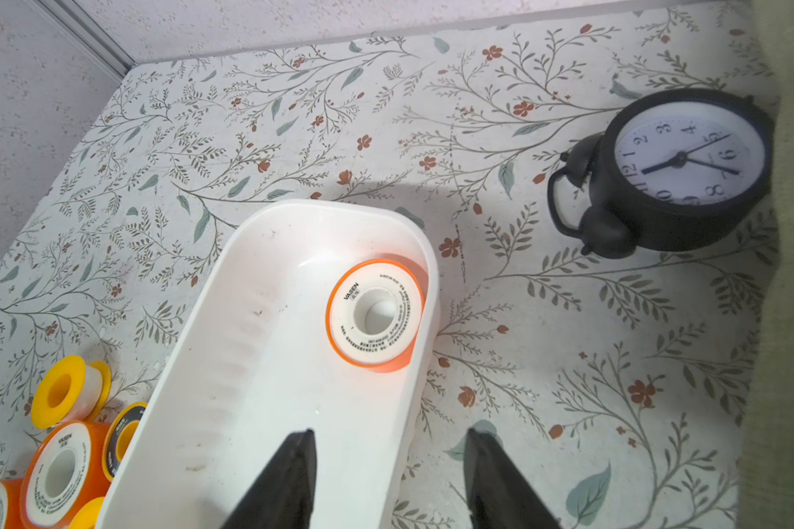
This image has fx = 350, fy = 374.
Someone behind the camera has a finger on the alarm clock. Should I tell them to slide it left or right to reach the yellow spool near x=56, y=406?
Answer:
left
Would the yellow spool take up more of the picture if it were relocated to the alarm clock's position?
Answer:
yes
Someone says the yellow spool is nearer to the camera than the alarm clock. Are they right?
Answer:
no
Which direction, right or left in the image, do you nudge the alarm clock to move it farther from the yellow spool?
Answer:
right
